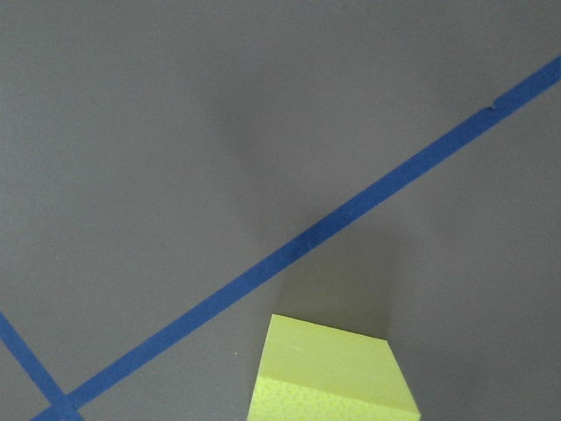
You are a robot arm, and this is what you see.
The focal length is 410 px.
(1) Please tell me the depth of pixel (43, 161) as seen from the camera.
Solution: around 8.1 in
(2) Camera distance of pixel (102, 206)?
Solution: around 8.2 in
(3) What's the distance from my viewpoint to pixel (68, 143)?
Solution: around 8.1 in
(4) Quick one: depth of pixel (315, 246)?
Solution: around 8.1 in
(5) What depth would a depth sensor at the camera report for pixel (181, 189)?
Solution: around 8.1 in
